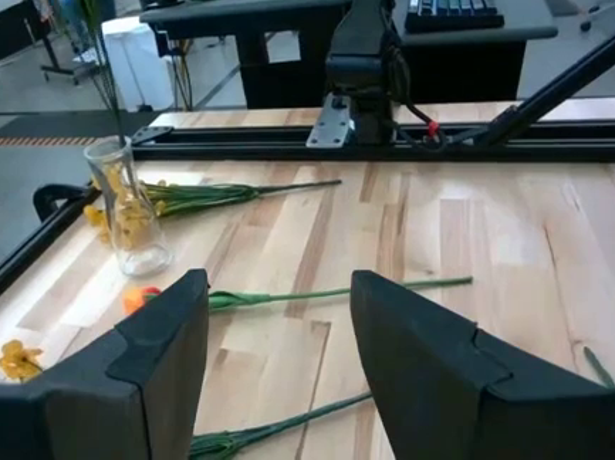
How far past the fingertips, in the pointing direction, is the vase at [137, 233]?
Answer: around 34.3 centimetres
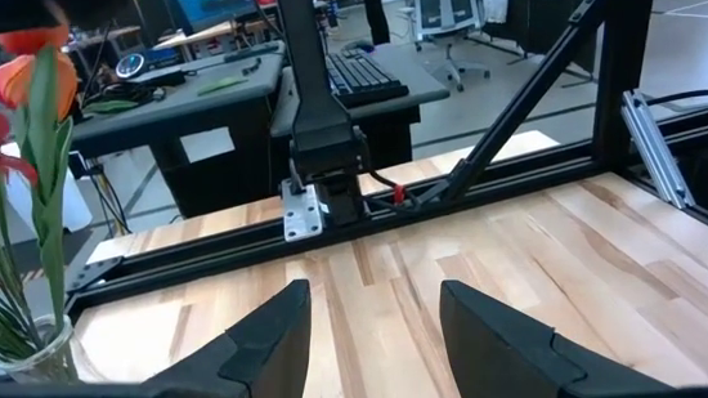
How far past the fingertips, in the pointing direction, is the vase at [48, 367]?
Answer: around 12.3 centimetres
